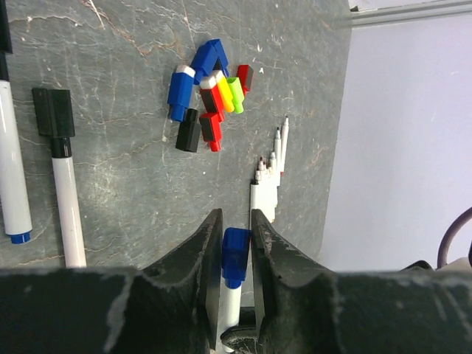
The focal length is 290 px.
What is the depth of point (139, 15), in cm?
18.1
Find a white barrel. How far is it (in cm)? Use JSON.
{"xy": [64, 178], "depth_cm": 14.5}
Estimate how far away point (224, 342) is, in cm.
16.9
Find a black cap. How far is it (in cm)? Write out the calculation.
Pixel: (53, 106)
Opposite edges: (50, 90), (56, 137)
Size in the image = √((56 - 50)² + (137 - 90)²) = 47 px
Actual size ≈ 2.2 cm
Depth = focal length × actual size / size in the image = 290 × 2.2 / 47 = 13.6 cm
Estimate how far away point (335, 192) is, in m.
0.810
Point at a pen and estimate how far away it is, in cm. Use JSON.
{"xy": [13, 195], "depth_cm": 12.6}
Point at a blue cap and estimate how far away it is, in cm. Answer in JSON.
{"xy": [234, 252], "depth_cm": 13.4}
